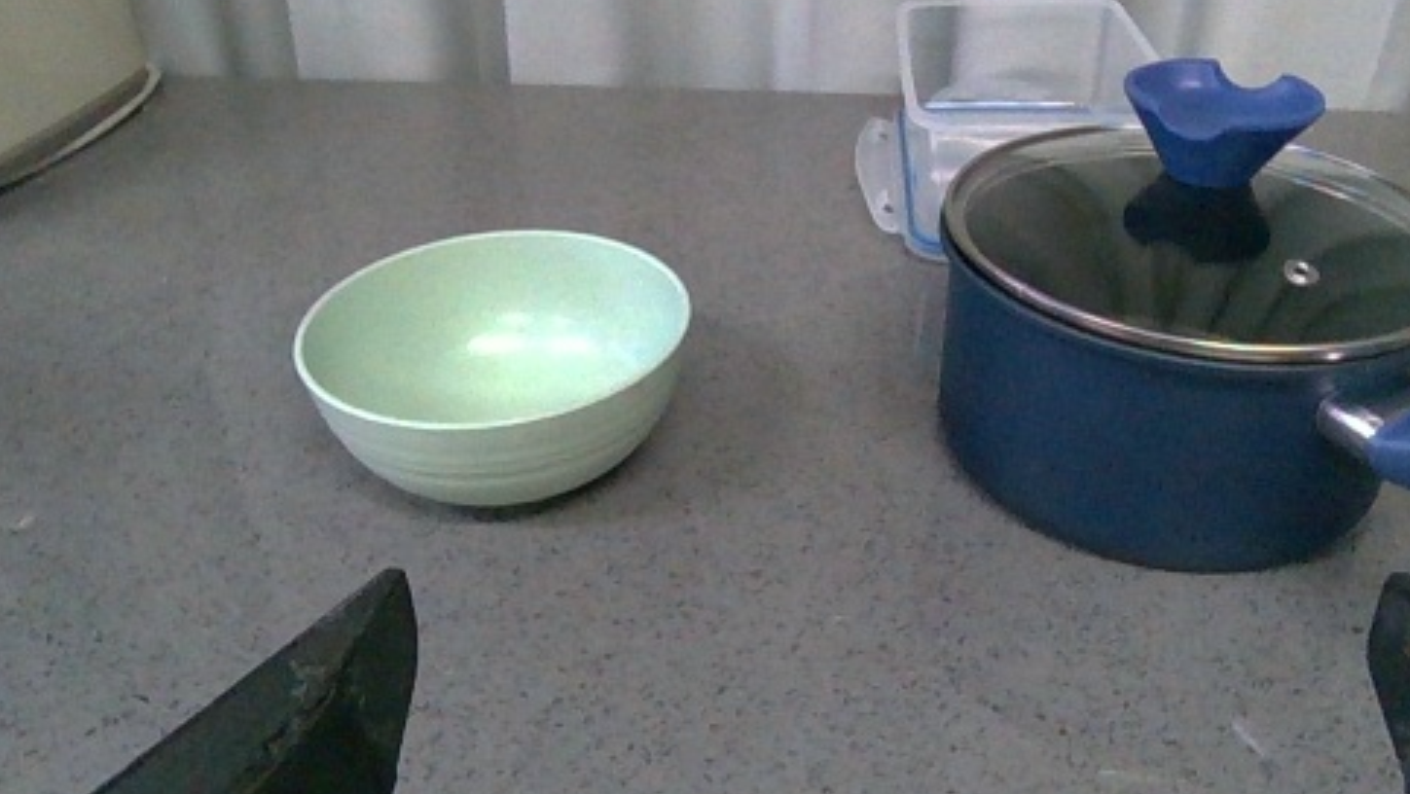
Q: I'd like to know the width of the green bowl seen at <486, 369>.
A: Approximately 4.8 in.
